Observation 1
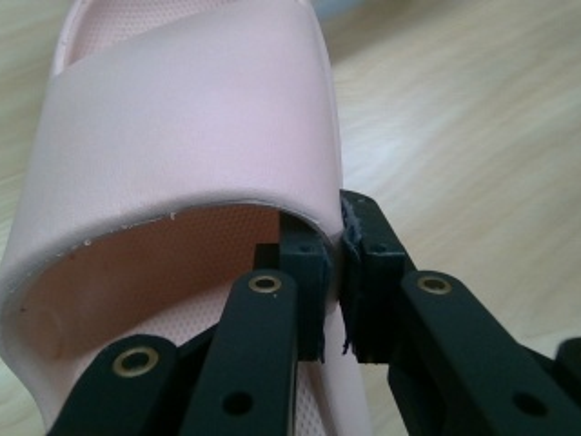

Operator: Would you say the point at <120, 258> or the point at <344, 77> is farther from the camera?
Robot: the point at <344, 77>
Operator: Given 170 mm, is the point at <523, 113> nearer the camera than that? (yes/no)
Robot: no
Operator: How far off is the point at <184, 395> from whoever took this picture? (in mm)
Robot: 62 mm
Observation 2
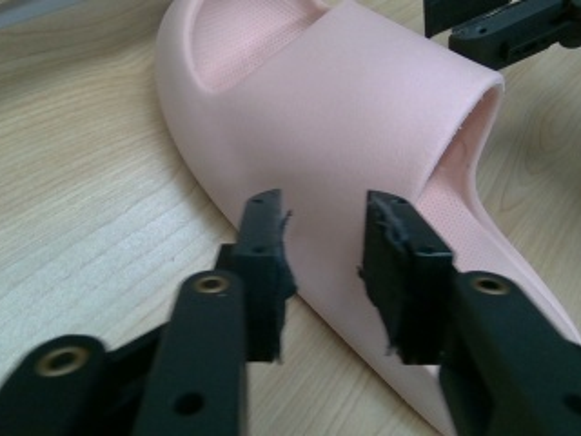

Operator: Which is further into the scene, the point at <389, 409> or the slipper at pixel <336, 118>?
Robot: the point at <389, 409>
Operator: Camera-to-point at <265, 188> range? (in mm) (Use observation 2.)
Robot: 146 mm
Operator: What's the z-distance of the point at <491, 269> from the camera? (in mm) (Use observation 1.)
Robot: 224 mm
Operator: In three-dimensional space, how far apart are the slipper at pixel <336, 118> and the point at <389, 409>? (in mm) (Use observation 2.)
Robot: 121 mm
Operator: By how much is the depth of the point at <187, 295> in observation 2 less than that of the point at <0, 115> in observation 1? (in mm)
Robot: 132 mm
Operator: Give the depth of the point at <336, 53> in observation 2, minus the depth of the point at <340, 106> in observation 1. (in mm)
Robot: -94 mm
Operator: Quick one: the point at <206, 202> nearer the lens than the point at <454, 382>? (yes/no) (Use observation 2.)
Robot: no
